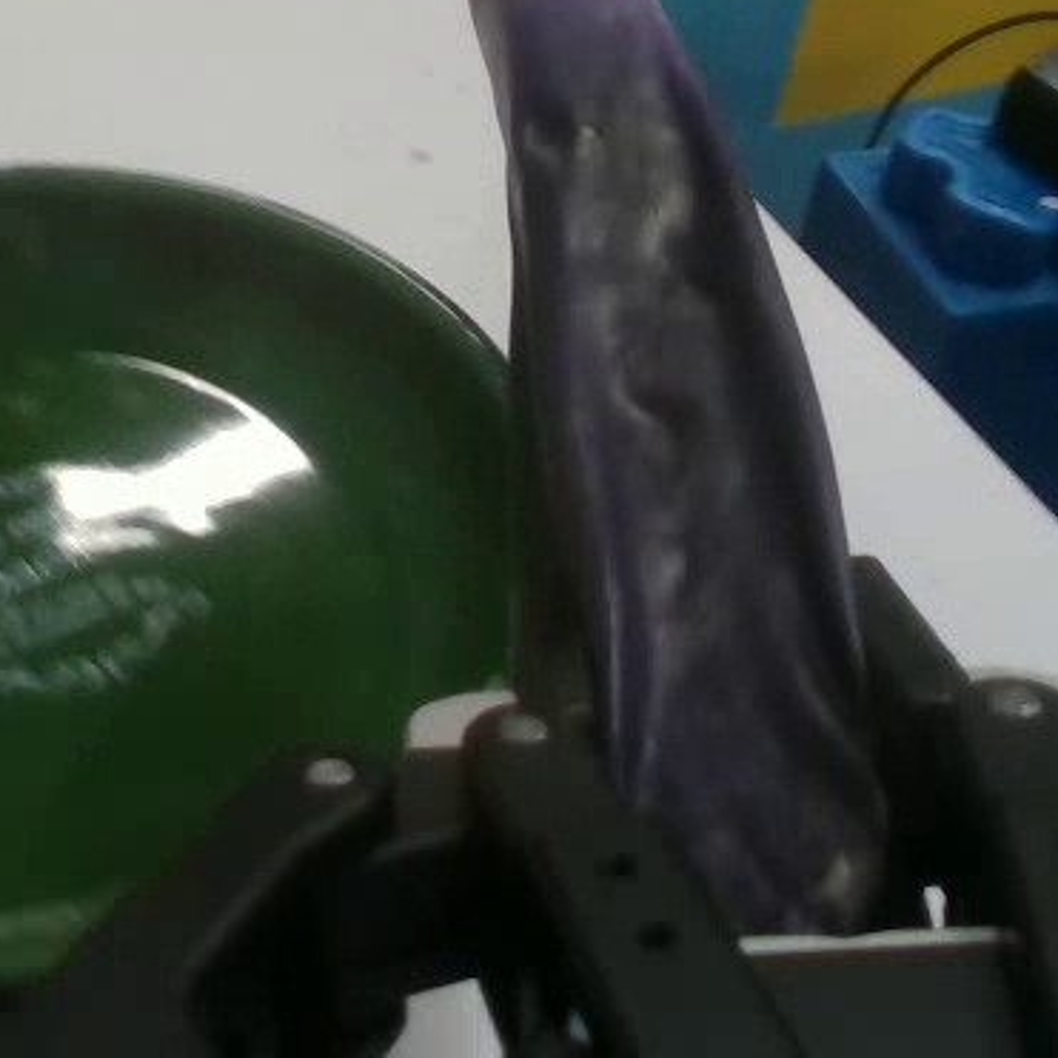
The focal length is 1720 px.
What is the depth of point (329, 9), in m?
0.554
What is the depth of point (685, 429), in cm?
17.0
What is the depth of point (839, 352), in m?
0.445
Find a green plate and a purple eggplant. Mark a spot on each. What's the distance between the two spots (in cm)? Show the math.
Green plate: pixel (226, 557), depth ≈ 36.3 cm
Purple eggplant: pixel (688, 529), depth ≈ 16.6 cm
Gap across the image ≈ 6.8 cm
Depth gap = 36.3 − 16.6 = 19.7 cm
Total distance = √(gap across the image² + depth gap²) = √(6.8² + 19.7²) = 20.8 cm
